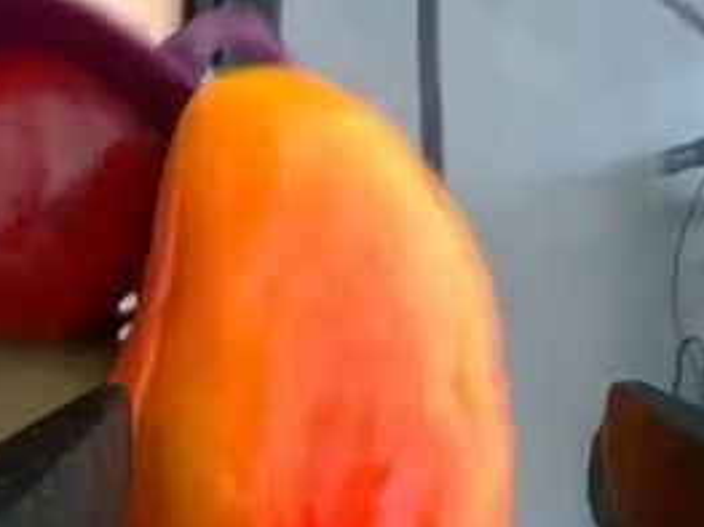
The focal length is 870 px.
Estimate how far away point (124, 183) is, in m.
0.137
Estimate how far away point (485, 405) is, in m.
0.128
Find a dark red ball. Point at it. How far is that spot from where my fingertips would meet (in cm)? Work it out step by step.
Where the fingertips would meet: pixel (368, 421), depth ≈ 10.9 cm
Dark red ball: pixel (1, 188), depth ≈ 12.9 cm
Ahead = object depth - fingertip depth = 12.9 - 10.9 = 2.0 cm
Right of the fingertips ≈ -5.3 cm
Down from the fingertips ≈ -3.1 cm
Total distance = √(ahead² + right² + down²) = √(2.0² + (-5.3)² + (-3.1)²) = 6.5 cm
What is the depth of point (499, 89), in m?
2.099
